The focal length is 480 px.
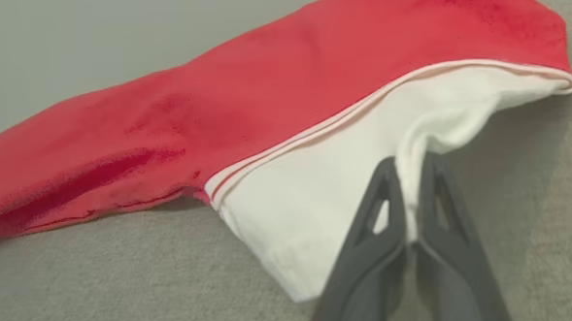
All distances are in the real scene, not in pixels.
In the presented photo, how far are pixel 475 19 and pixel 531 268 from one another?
117mm

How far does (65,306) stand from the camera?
24.5cm

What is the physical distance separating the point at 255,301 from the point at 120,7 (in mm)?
673

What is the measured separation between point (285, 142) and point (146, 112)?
0.113m

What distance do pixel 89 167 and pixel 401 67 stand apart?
176mm

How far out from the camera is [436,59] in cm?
18.5

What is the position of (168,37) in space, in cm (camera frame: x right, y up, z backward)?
(-17.3, 18.6, -77.0)

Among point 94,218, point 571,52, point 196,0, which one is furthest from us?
point 196,0

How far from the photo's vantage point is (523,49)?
0.601 feet

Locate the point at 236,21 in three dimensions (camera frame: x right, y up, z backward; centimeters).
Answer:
(-7.0, 19.9, -71.1)

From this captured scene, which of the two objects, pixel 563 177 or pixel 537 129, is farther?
pixel 537 129

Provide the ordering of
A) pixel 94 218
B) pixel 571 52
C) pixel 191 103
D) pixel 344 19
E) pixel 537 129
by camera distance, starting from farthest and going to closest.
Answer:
pixel 94 218, pixel 191 103, pixel 344 19, pixel 571 52, pixel 537 129

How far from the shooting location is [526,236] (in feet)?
0.465

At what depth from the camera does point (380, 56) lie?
0.202 meters

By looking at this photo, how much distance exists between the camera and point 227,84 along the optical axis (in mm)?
246

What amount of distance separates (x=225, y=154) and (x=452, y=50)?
10.7cm

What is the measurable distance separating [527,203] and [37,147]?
28.8 centimetres

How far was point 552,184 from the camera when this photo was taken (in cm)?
15.0

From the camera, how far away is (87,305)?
0.776 feet

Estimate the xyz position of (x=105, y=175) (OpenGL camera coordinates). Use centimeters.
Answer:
(-9.3, -0.7, -28.5)

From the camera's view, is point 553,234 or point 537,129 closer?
point 553,234

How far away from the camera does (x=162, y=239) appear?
0.245 meters

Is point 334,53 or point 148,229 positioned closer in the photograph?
point 334,53
